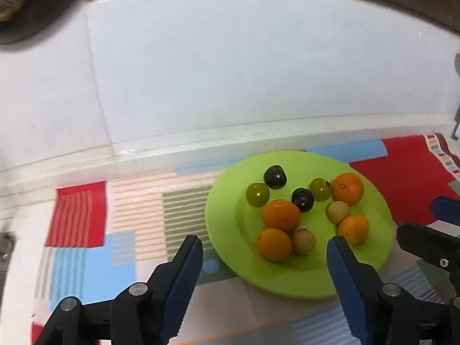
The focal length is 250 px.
- Planning a pinch grasp: is the orange at (280, 215) narrower than the 9 centimeters finger gap?
- Yep.
- Estimate the camera's range to the green plate at (234, 224). Measure in centimetres. Reply in plain English.
- Along the camera's viewing axis, the green plate at (234, 224) is 26.9 centimeters out.
- Tell me the distance between the orange at (280, 215) and the green plate at (234, 224). Measure in centimetres. Reply in plain English.
- distance from the orange at (280, 215) to the green plate at (234, 224) is roughly 5.3 centimeters
- distance from camera to the orange at (280, 215)? Measure in centimetres. Reply in plain English.
- Judging by eye, the orange at (280, 215) is 25.0 centimeters from the camera.
